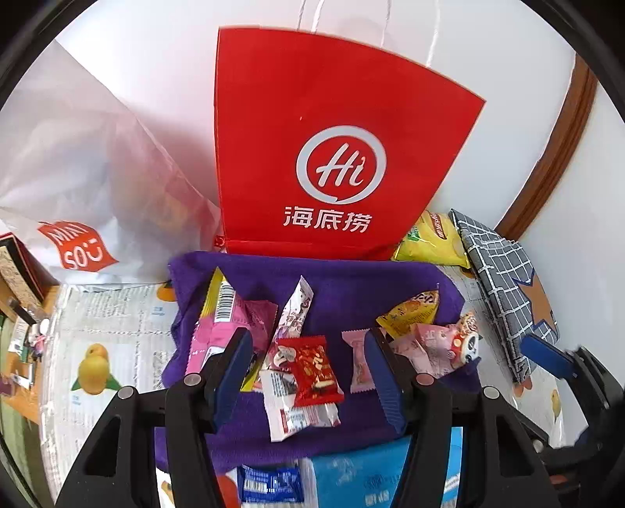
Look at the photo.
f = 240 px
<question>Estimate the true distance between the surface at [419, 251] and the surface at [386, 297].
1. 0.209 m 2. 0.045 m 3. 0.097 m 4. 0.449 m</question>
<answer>3</answer>
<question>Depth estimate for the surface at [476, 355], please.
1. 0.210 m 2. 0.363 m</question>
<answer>1</answer>
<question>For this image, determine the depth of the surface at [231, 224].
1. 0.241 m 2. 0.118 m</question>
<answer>1</answer>
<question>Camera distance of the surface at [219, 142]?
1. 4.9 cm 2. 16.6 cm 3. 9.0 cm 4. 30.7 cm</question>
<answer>2</answer>
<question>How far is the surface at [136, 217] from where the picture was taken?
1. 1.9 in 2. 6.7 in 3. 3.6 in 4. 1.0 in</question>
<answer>2</answer>
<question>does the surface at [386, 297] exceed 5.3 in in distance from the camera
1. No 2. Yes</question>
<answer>2</answer>
